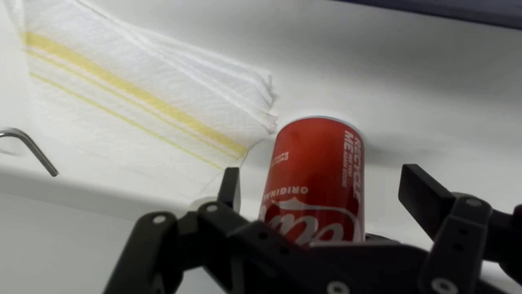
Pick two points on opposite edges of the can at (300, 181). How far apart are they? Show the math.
True size ~ 5.4 cm
Endpoints: (266, 181), (363, 181)
Apparent size = 363 - 266 = 97 px
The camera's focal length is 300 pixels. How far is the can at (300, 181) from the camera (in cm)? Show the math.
Depth = focal length * true size / apparent size = 300 * 5.4 / 97 = 16.7 cm
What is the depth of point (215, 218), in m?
0.106
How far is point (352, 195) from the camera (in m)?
0.153
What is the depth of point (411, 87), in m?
0.149
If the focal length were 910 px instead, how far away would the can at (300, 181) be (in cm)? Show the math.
Depth = focal length * true size / apparent size = 910 * 5.4 / 97 = 50.7 cm
